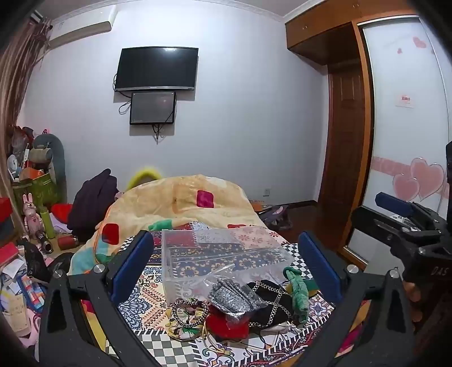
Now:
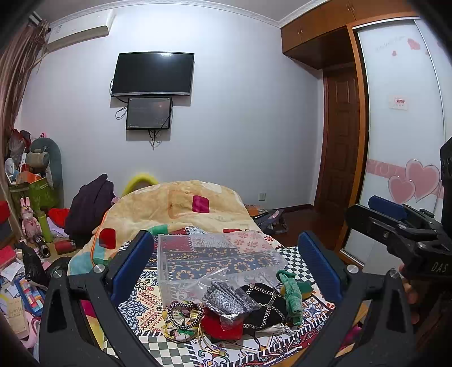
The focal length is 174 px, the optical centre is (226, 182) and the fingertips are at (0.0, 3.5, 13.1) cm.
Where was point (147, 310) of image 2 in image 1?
[150, 308]
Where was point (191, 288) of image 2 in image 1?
[196, 285]
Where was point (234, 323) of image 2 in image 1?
[240, 321]
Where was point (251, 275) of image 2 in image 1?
[257, 272]
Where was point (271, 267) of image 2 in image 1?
[277, 264]
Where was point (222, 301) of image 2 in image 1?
[228, 299]
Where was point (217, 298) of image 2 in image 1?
[223, 296]
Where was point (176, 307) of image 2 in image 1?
[181, 304]
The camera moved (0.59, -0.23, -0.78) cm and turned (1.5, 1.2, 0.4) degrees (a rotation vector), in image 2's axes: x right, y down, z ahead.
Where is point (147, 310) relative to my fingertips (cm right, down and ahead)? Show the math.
In image 1: (150, 308)
Lens distortion: too large to triangulate
Depth by eye ≈ 22.2 cm
Right of the camera ≈ -14.2 cm
Down from the camera ≈ 22.9 cm
From the fingertips = (right, down, depth) - fingertips = (-14.2, 22.9, 22.2) - (0.0, 3.5, 13.1) = (-14.2, 19.4, 9.1) cm
If I closed now, would that point be between the fingertips? no
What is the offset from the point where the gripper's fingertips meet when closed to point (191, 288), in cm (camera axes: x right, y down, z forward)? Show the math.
In image 1: (196, 285)
Lens distortion: too large to triangulate
Depth by eye ≈ 24.5 cm
Right of the camera ≈ -5.8 cm
Down from the camera ≈ 17.5 cm
From the fingertips = (right, down, depth) - fingertips = (-5.8, 17.5, 24.5) - (0.0, 3.5, 13.1) = (-5.8, 14.0, 11.4) cm
If I closed now, would that point be between the fingertips? no
